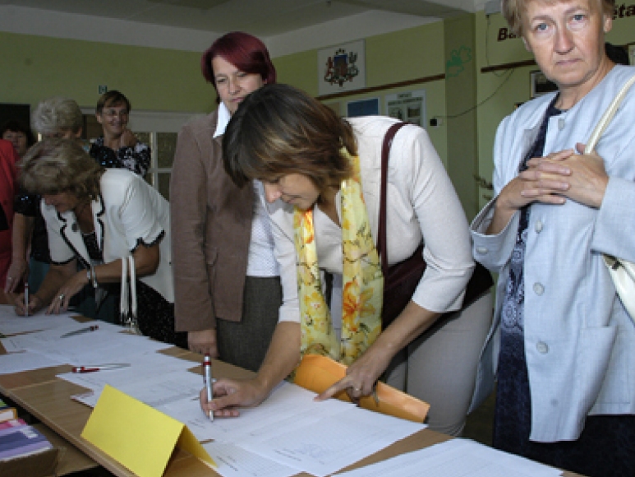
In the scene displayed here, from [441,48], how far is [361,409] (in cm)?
584

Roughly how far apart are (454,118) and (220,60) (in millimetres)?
4859

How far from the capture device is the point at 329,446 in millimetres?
1143

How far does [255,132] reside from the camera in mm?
1322

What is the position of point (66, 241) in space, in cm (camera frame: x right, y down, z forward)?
(-99, 1, 256)

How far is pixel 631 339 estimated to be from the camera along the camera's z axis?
3.76ft

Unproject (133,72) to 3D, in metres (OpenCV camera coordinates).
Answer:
(-2.11, -1.90, 7.41)

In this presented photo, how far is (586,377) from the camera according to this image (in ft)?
3.70

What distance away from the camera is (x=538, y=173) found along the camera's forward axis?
1136 mm

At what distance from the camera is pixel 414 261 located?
1547mm

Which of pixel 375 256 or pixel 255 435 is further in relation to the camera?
pixel 375 256

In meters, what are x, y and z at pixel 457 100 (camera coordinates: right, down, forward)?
(1.37, -1.35, 6.42)

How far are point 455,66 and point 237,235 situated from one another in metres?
5.00

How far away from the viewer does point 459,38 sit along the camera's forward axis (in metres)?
6.37

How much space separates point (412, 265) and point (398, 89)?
5.72m

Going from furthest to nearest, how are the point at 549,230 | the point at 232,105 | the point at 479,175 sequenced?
1. the point at 479,175
2. the point at 232,105
3. the point at 549,230

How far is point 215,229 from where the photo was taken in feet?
6.77

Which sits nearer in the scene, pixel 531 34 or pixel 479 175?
pixel 531 34

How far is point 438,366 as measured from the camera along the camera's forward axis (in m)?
1.56

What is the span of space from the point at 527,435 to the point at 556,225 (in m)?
0.41

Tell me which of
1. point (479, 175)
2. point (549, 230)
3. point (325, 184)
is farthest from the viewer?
point (479, 175)

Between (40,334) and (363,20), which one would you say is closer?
(40,334)

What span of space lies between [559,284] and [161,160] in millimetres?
7129
